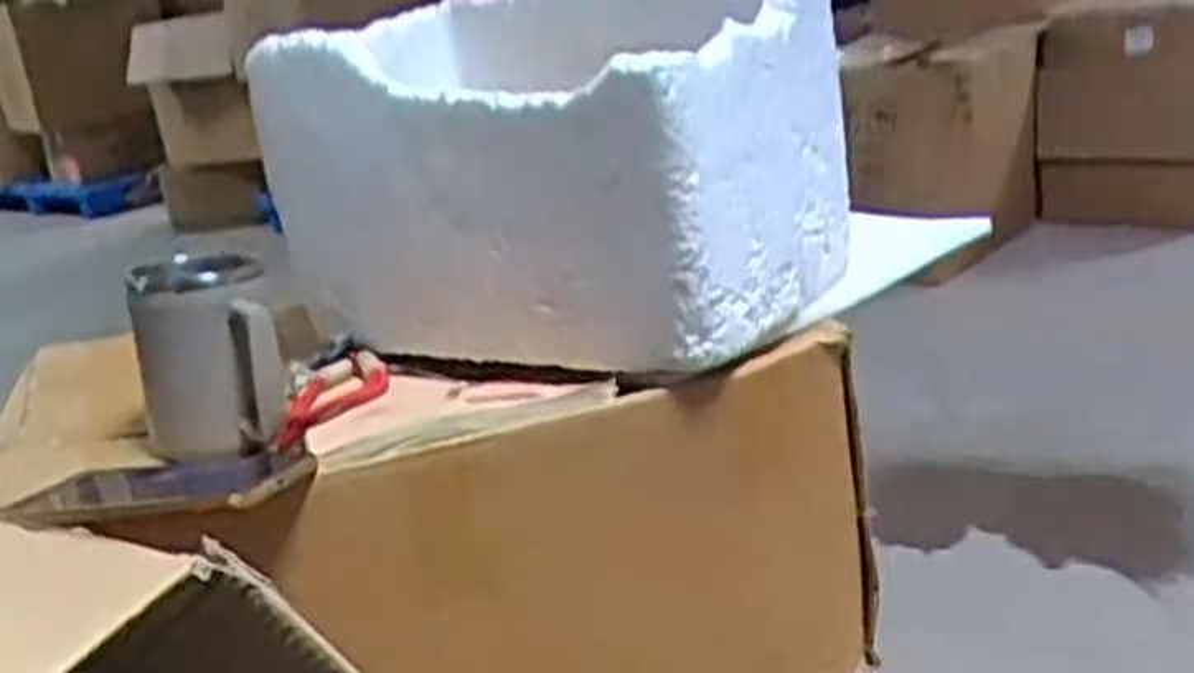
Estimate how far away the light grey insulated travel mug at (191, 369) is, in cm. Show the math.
Edge pixels: (200, 253), (200, 459)
Actual size ≈ 13.5 cm
Apparent size = 459 - 253 = 206 px
Focal length ≈ 1230 px
Distance from the camera = focal length * actual size / apparent size = 1230 * 13.5 / 206 = 80.6 cm
